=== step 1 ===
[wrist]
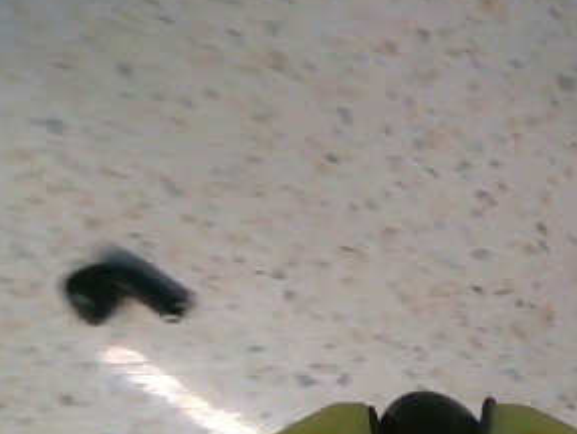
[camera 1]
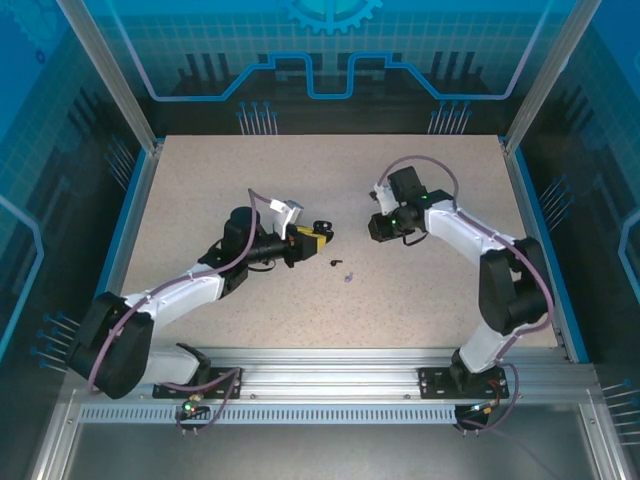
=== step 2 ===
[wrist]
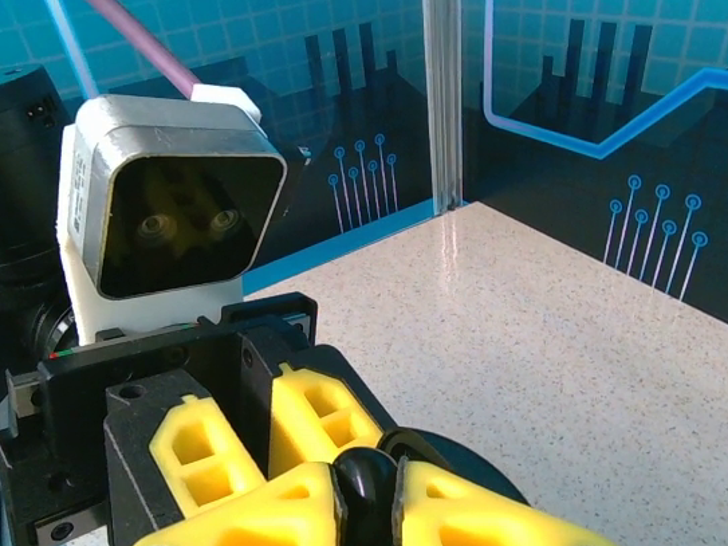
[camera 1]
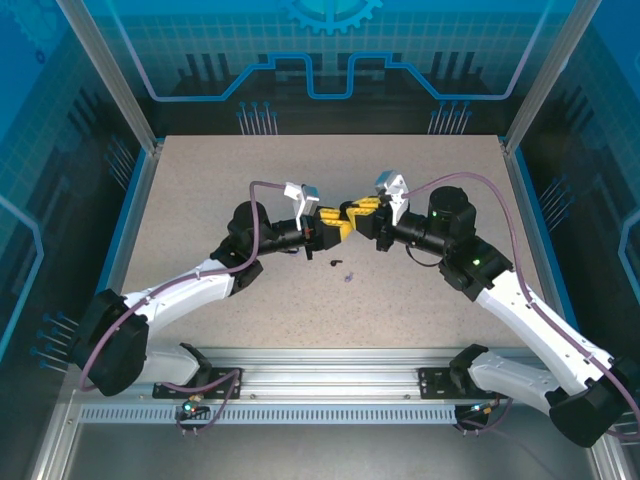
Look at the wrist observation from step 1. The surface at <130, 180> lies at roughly 217 mm from the camera.
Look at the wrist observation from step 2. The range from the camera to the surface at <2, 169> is 168 mm.
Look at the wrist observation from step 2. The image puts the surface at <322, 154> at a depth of 819 mm.
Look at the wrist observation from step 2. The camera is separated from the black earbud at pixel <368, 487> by 82 mm.
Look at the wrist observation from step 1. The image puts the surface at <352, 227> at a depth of 191 mm.
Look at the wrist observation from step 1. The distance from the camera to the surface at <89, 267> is 217 mm.
